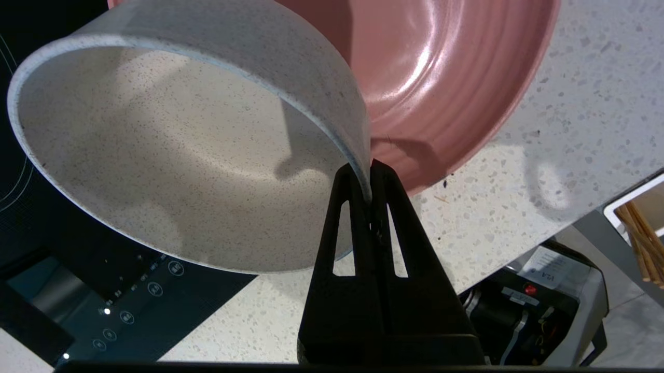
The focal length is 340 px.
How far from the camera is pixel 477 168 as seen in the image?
0.687 ft

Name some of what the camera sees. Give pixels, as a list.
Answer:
- dark induction hob (78,290)
- speckled countertop (570,104)
- pink plate (446,77)
- speckled cream-white bowl (176,151)

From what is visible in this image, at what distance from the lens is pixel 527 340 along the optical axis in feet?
3.139

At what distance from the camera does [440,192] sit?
217mm
